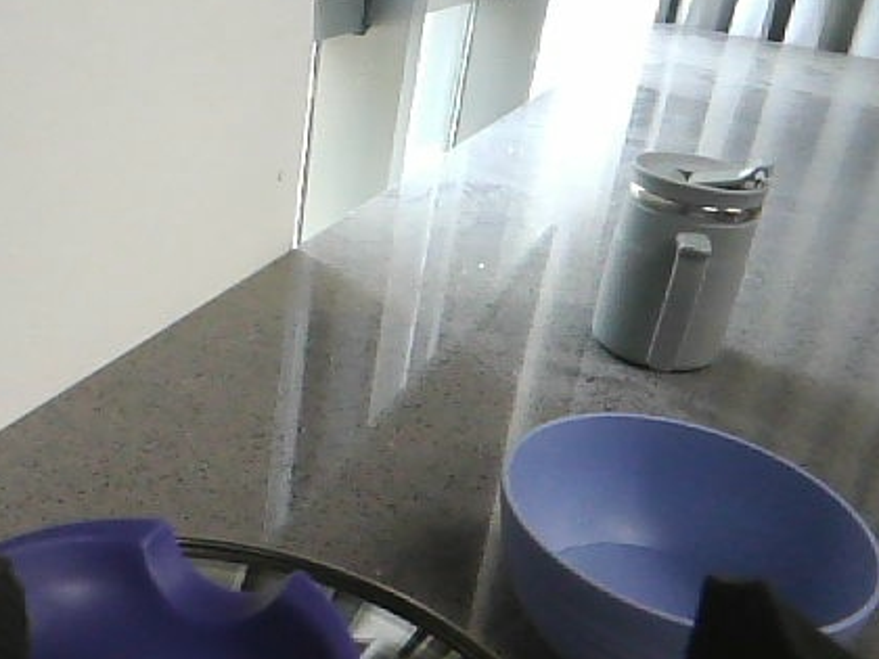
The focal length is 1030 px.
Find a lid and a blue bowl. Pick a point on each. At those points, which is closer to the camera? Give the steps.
Lid: pixel (691, 180), depth ≈ 65.2 cm
Blue bowl: pixel (622, 507), depth ≈ 47.7 cm
Compare the depths: 47.7 < 65.2
Answer: blue bowl
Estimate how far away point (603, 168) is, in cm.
109.5
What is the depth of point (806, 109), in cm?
150.3
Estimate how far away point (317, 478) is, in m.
0.519
